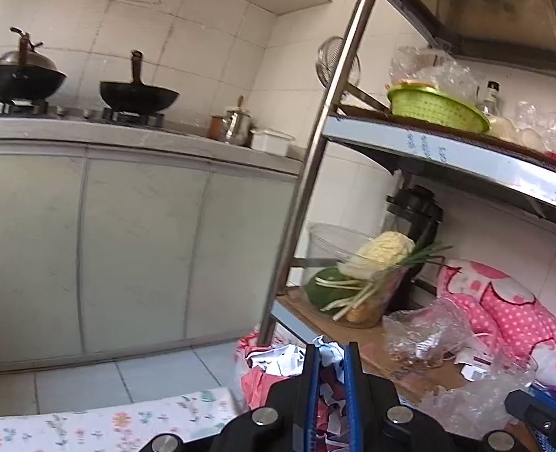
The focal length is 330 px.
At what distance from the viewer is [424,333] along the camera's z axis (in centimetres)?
46.8

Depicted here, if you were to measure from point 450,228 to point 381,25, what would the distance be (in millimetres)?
793

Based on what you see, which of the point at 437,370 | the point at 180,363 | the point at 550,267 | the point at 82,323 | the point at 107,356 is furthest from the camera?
the point at 180,363

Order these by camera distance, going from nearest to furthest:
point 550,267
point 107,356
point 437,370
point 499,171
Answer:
point 499,171 → point 437,370 → point 550,267 → point 107,356

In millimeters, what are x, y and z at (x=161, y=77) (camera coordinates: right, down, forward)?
(-540, -676, 1305)

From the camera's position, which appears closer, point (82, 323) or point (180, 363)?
point (82, 323)

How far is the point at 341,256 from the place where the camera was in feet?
1.929

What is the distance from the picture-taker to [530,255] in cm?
60.0

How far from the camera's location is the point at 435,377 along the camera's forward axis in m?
0.459

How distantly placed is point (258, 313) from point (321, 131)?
93.0 cm

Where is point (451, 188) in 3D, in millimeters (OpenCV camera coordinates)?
(452, -111, 778)

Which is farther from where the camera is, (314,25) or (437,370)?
(314,25)

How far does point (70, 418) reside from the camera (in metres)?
0.270

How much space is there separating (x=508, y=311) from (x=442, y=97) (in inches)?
17.94

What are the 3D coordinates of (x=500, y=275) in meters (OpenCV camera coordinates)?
(0.513, 0.101, 0.623)

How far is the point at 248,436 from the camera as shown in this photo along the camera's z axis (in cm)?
6.5

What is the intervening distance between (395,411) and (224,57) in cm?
165.5

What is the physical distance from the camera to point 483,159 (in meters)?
0.376

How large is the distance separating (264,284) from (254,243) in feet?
0.658

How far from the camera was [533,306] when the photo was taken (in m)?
0.524

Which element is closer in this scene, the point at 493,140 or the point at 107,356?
the point at 493,140

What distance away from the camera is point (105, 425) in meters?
0.284

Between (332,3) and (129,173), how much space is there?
1.108 meters
